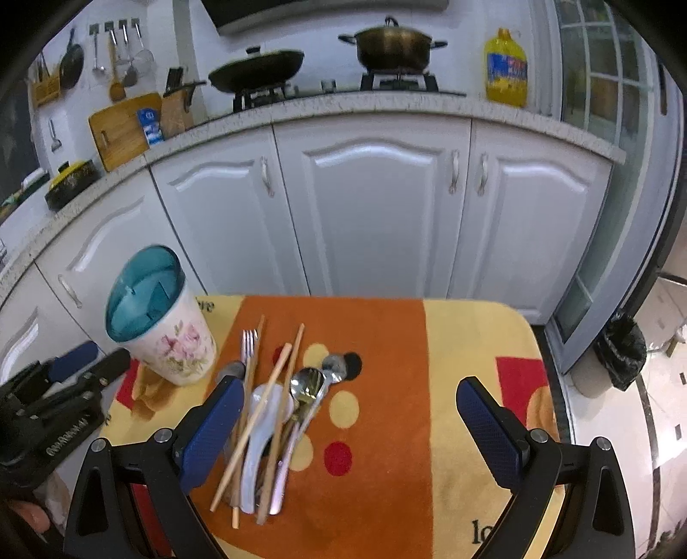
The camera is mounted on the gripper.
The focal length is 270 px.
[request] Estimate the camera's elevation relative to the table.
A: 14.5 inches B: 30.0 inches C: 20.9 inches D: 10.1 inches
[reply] D
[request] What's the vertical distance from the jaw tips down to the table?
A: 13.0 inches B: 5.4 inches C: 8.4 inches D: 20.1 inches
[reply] B
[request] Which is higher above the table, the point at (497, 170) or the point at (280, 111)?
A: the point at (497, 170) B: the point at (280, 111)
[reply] B
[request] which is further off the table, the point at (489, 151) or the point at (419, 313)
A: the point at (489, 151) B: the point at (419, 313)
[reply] A
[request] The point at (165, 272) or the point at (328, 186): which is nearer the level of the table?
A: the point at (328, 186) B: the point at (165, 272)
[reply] A
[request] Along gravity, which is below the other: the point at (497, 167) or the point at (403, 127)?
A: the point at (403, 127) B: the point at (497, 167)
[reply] B
